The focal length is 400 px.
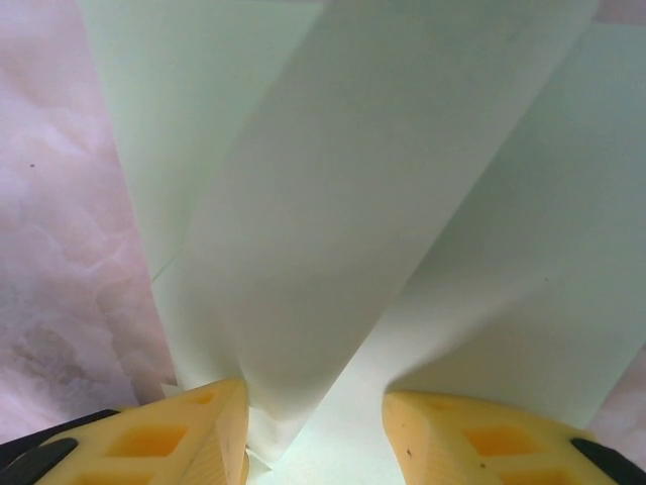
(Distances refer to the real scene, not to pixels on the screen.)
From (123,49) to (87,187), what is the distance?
1.27 inches

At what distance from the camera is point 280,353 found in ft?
0.283

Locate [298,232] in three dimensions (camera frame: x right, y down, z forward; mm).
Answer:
(-4, -2, 68)

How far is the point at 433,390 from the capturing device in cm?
8.0

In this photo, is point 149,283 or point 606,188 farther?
point 149,283

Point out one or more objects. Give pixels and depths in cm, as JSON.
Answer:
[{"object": "paper", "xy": [353, 202], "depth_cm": 6.2}]

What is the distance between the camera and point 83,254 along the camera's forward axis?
9.4 cm

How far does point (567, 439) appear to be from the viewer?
6.3cm

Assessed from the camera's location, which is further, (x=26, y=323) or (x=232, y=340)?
(x=26, y=323)

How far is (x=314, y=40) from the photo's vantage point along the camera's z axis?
0.170 ft

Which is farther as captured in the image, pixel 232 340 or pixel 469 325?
pixel 232 340

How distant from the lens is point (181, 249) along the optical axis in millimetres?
81

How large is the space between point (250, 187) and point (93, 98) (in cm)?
3.2

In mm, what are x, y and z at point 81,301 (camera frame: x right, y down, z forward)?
(-65, 15, 106)

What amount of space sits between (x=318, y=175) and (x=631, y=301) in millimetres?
48

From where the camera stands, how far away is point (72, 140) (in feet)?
0.249

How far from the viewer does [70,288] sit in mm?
105

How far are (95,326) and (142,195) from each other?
0.181ft
